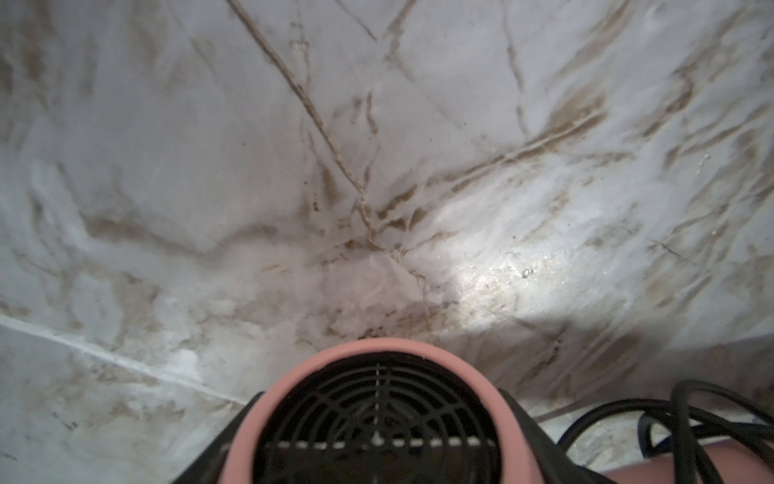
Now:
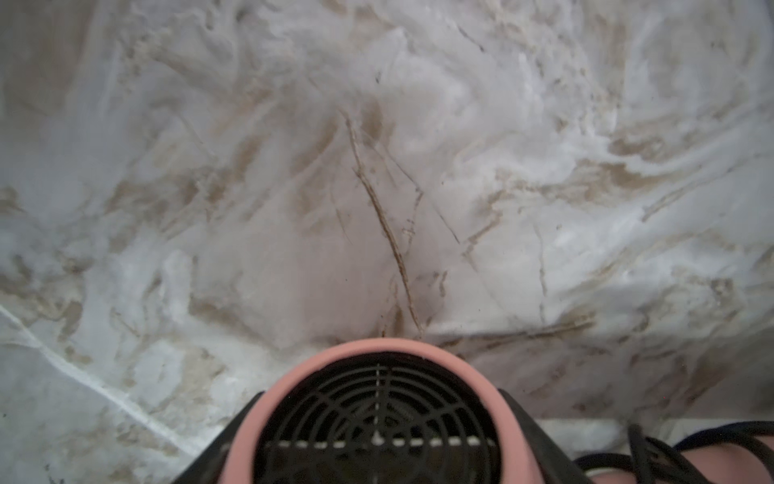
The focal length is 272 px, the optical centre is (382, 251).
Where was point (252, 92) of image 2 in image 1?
out of view
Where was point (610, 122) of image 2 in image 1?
out of view
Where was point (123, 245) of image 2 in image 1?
out of view
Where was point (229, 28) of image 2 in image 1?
out of view
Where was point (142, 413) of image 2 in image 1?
[105, 352]
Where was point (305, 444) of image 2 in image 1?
on the gripper
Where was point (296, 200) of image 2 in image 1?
[133, 42]
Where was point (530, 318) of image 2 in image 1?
[505, 132]
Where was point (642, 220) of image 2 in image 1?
out of view
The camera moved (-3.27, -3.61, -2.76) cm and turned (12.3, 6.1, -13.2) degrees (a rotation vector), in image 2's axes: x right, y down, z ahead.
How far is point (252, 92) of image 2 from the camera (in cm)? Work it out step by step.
In image 1: out of view, so can't triangulate
Depth by eye ≈ 10.4 cm
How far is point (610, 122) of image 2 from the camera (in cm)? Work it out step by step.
In image 1: out of view, so can't triangulate
Depth by eye ≈ 11.1 cm
